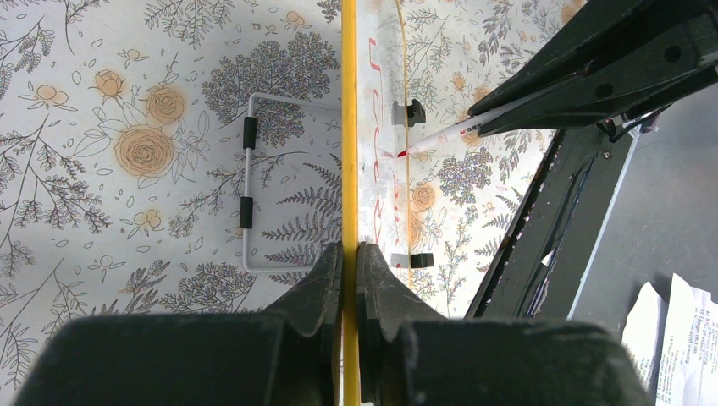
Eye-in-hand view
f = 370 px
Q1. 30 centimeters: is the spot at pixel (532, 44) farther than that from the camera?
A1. yes

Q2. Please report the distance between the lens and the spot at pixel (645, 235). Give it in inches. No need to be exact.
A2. around 21 inches

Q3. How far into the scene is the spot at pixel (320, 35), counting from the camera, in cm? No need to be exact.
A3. around 34 centimeters

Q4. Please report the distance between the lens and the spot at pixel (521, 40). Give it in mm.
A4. around 463 millimeters

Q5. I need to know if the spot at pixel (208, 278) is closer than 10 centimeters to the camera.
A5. no

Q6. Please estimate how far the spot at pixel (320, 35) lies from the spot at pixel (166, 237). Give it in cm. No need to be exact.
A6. around 23 centimeters

